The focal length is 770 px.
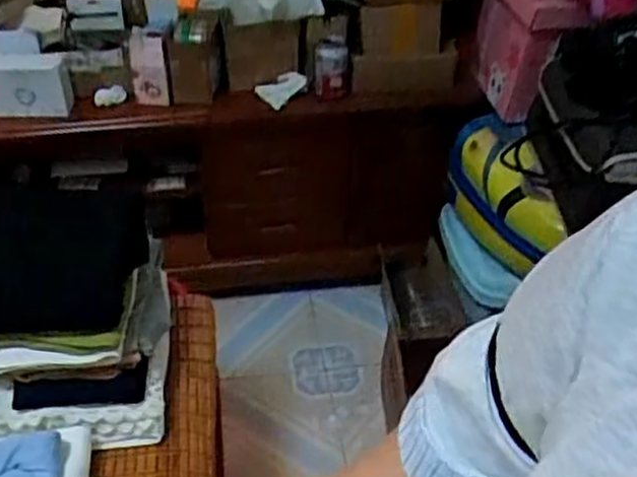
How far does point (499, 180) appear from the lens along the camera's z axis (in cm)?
146.4

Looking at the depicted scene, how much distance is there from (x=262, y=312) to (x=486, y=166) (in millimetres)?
715

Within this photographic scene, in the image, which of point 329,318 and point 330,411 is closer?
point 330,411

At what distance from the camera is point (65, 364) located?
963 millimetres

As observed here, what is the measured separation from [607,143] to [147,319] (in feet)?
2.492

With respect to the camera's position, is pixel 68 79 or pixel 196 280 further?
pixel 196 280

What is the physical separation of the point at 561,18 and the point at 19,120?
106.4 cm

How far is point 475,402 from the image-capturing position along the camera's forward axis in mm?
312

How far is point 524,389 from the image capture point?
284 mm

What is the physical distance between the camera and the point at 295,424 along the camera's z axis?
5.439 feet

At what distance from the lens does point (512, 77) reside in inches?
61.16

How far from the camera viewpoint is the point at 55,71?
156.4 centimetres

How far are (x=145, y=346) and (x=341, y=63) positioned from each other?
2.676ft

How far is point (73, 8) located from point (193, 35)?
266 mm

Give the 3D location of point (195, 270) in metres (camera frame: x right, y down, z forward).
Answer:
(-0.307, 0.080, 1.900)

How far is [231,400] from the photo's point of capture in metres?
1.718

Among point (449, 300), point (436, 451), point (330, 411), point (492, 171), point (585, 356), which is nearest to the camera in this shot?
point (585, 356)

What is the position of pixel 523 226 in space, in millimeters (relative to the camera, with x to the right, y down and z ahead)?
(382, -20, 1481)

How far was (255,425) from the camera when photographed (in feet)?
5.411

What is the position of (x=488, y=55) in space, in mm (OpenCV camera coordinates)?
(342, -372, 1624)

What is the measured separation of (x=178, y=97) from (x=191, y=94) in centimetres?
3.8

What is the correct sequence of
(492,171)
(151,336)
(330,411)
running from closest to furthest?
(151,336)
(492,171)
(330,411)

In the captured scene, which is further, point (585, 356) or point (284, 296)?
point (284, 296)
